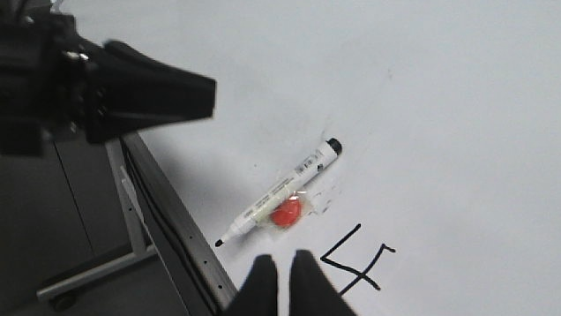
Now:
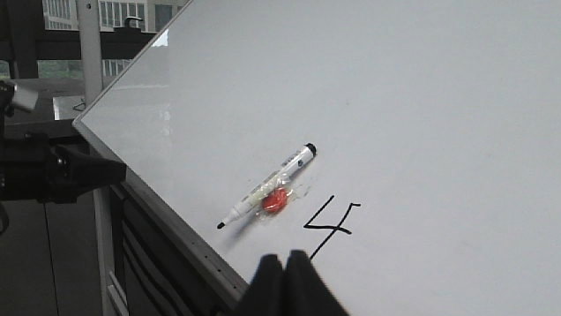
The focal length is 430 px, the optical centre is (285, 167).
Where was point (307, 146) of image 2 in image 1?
[329, 142]
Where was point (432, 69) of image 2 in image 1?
[520, 49]
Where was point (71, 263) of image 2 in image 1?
[81, 159]
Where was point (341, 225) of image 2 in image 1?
[368, 273]
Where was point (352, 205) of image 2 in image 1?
[384, 247]
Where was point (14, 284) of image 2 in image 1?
[26, 181]
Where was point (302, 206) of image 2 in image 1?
[319, 228]
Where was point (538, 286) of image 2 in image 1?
out of view
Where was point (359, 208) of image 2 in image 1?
[393, 255]
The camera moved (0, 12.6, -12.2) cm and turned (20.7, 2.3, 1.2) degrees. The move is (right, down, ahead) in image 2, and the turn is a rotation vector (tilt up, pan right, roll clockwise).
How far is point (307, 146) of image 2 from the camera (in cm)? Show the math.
In image 1: (329, 142)
Lens distortion: small
With the camera's turn undone = (329, 142) rotated by (-20.7, -2.3, -1.2) degrees = (314, 301)
Shift in y = 301 - 146 = 155 px
Pixels from centre = 301 - 167 = 134 px
Depth = (focal length × move down - pixels from centre × move ahead) / shift = (430 × 12.6 - 134 × (-12.2)) / 155 = (5418 - (-1634.8)) / 155 = 7052.8 / 155 = 45.5 cm
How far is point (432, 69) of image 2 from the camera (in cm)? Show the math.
In image 1: (520, 49)
Lens distortion: small
With the camera's turn undone = (520, 49) rotated by (-20.7, -2.3, -1.2) degrees = (490, 204)
Shift in y = 204 - 69 = 135 px
Pixels from centre = 204 - 167 = 37 px
Depth = (focal length × move down - pixels from centre × move ahead) / shift = (430 × 12.6 - 37 × (-12.2)) / 135 = (5418 - (-451.4)) / 135 = 5869.4 / 135 = 43.5 cm
